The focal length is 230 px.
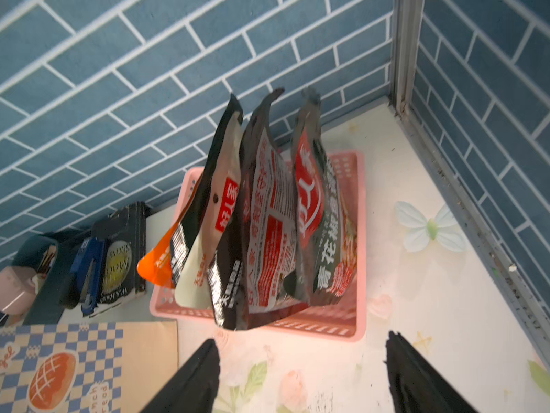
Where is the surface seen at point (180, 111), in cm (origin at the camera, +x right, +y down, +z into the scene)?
(-16.4, -15.5, 43.4)

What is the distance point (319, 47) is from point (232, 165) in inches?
10.83

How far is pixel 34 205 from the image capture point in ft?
1.812

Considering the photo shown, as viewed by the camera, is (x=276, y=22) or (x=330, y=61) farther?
(x=330, y=61)

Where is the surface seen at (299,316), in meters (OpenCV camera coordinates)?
(0.042, 0.169, 0.375)

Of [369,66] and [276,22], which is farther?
[369,66]

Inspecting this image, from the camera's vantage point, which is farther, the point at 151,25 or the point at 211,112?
the point at 211,112

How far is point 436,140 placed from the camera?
1.423 feet

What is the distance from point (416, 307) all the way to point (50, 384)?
0.464 m

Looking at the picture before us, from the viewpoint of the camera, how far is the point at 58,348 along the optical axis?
30.0 cm

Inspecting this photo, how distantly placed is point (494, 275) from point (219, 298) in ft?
1.274

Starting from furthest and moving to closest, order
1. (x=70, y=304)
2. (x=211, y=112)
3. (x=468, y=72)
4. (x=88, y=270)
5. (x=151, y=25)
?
(x=88, y=270)
(x=70, y=304)
(x=211, y=112)
(x=151, y=25)
(x=468, y=72)

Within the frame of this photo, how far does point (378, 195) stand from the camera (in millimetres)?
401

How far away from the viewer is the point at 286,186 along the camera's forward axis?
281mm

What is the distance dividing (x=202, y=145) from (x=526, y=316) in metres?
0.617

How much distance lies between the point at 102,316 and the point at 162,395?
0.619 meters

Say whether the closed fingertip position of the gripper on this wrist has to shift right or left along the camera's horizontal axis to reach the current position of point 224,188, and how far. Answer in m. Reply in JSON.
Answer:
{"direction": "left", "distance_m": 0.058}

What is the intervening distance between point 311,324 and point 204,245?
0.224 metres

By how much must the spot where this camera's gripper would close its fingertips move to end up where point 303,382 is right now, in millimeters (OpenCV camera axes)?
(34, 196, 247)

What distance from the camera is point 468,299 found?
0.971ft

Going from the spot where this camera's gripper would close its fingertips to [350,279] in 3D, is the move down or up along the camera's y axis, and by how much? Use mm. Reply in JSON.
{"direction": "down", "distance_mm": 46}

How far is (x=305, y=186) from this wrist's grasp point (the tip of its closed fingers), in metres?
0.134

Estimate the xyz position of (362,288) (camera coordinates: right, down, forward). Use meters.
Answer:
(0.111, 0.097, 0.281)

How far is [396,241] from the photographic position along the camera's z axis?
361mm

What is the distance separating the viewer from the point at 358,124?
1.538ft

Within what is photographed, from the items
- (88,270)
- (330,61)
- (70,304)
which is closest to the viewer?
(330,61)

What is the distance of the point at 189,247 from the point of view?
20.3 cm
